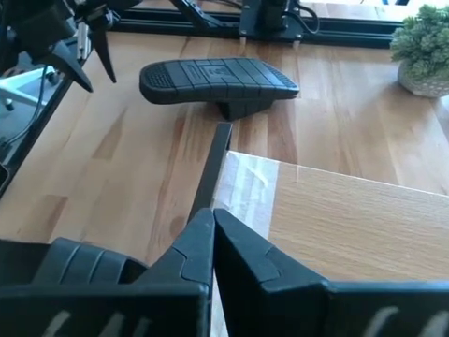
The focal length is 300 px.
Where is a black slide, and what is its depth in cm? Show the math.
Position in the image: (239, 82)
Endpoints: (139, 89), (298, 89)
Size in the image = 298 − 139 = 159 px
Real size ≈ 23.4 cm
Distance from the camera = focal length × real size ÷ size in the image = 300 × 23.4 ÷ 159 = 44.2 cm
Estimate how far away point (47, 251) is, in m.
0.335
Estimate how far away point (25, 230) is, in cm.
38.4
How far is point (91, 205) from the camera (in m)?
0.404
